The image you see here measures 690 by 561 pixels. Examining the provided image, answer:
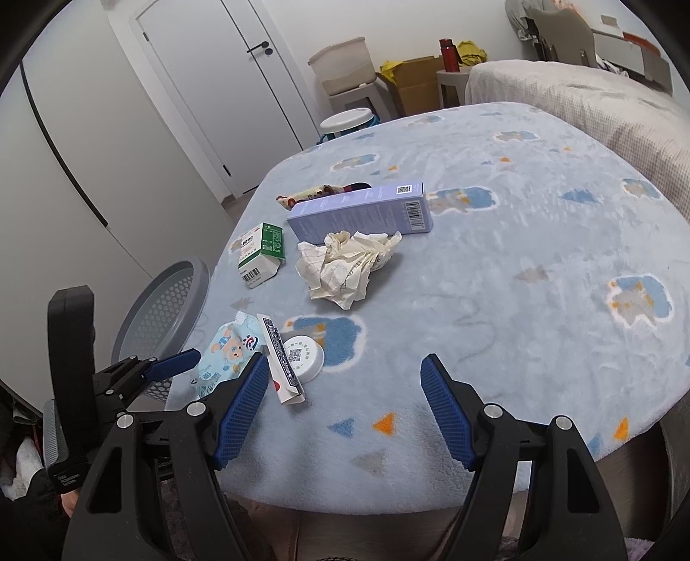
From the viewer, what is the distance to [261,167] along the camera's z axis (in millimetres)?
1850

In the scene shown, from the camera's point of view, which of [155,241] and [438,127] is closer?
[438,127]

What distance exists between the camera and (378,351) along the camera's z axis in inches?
7.58

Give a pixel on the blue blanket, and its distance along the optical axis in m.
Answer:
(517, 258), 0.194 m

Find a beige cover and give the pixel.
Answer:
(581, 99)

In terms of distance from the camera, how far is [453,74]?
0.837 metres

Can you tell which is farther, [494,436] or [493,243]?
[493,243]

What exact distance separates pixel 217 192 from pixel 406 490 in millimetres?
2209

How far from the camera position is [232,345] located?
0.201m

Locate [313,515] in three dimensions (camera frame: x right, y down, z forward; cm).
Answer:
(-2.1, 15.1, 12.9)

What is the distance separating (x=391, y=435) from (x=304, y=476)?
0.221 feet

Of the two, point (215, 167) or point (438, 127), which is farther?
point (215, 167)

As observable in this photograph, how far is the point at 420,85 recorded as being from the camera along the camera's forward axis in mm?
1112

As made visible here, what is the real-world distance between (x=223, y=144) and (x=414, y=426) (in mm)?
2164

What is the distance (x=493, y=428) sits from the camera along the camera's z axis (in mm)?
64

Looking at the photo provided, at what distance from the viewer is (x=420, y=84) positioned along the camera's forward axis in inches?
43.51

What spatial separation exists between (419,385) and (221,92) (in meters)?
2.091

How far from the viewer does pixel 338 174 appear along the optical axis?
1.406ft

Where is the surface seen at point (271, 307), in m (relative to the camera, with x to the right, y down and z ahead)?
(-0.076, 0.018, 0.267)
